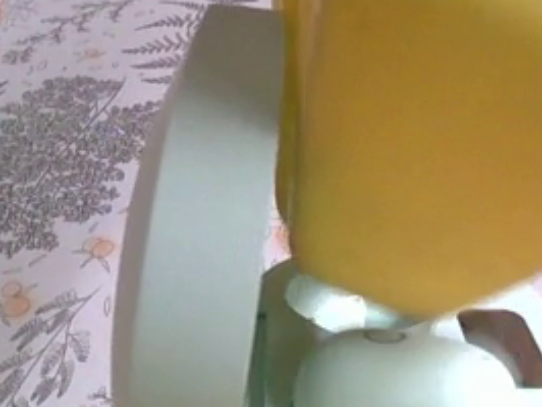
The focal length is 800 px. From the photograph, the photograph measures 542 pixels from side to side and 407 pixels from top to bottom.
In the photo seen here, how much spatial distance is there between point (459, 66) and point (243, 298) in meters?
0.021

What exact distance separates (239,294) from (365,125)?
0.046 feet

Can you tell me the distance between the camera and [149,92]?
0.507m

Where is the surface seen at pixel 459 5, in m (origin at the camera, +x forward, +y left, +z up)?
(0.042, -0.010, 0.011)

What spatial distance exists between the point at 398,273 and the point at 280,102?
0.017 meters

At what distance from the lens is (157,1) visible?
0.595 meters

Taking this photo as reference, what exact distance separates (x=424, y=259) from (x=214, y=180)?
0.018m

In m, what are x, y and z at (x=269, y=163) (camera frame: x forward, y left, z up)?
(0.056, 0.000, 0.003)

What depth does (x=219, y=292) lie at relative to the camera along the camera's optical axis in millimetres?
54

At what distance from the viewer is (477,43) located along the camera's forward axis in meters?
0.044

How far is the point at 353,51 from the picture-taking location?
0.153 ft

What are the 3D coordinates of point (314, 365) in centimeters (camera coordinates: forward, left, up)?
(6.8, -0.4, -1.4)

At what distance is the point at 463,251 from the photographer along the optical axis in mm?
59

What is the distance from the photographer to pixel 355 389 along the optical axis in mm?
65

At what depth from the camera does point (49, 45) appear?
542 mm

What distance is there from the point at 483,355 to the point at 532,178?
22mm

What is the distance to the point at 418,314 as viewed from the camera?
6.8 cm
